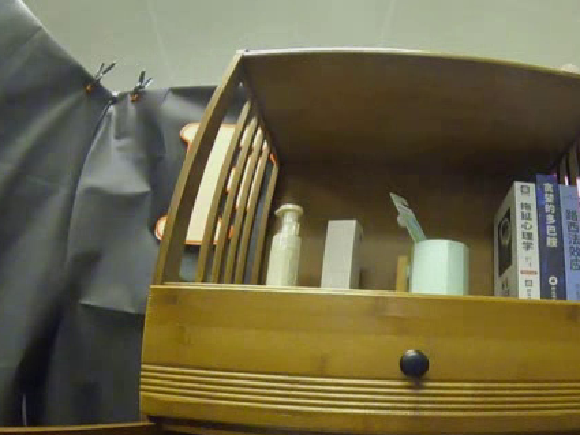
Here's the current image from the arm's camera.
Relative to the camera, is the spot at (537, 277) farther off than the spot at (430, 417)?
Yes

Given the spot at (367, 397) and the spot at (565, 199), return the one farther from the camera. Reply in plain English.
Of the spot at (367, 397) and the spot at (565, 199), the one with the larger depth is the spot at (565, 199).

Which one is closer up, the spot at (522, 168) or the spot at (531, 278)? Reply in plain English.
Of the spot at (522, 168) and the spot at (531, 278), nearest the camera position is the spot at (531, 278).

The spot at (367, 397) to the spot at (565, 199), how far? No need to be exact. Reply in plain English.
In the real scene, the spot at (367, 397) and the spot at (565, 199) are separated by 0.47 m, point to point.

